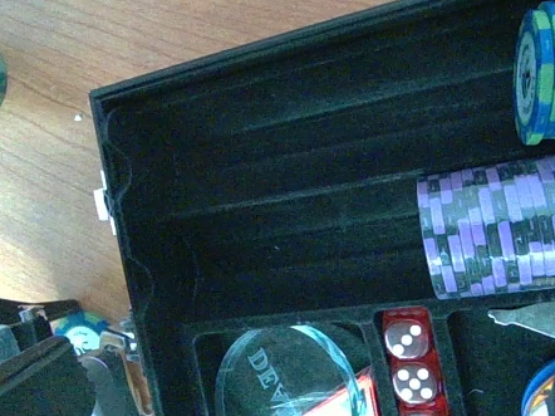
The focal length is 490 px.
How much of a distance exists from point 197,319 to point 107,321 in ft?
0.239

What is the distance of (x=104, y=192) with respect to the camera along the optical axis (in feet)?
0.628

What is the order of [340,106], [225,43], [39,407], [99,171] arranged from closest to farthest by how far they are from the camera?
[39,407]
[340,106]
[225,43]
[99,171]

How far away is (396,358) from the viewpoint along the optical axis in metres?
0.172

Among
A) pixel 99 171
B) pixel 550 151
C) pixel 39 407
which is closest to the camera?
pixel 39 407

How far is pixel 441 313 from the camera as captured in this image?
161mm

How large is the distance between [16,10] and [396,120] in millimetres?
195

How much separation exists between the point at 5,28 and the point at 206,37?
0.114 meters

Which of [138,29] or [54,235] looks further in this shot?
[54,235]

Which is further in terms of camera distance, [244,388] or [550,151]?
[244,388]

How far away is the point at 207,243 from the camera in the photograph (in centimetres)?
20.8

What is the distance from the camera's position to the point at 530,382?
0.537ft

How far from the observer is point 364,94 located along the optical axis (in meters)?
0.176

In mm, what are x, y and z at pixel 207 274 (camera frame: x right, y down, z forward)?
(-29, 28, 210)

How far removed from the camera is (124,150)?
19.2 centimetres

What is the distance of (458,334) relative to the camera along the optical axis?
170mm

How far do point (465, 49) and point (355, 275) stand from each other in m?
0.089

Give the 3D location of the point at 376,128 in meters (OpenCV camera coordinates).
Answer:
(0.037, -0.029, 0.179)

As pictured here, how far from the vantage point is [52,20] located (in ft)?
0.781

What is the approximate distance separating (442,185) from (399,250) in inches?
1.50

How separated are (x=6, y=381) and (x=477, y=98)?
15.7 centimetres

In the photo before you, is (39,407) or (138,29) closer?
(39,407)

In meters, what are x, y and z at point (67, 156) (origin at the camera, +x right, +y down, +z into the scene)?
(-0.101, -0.025, 0.244)
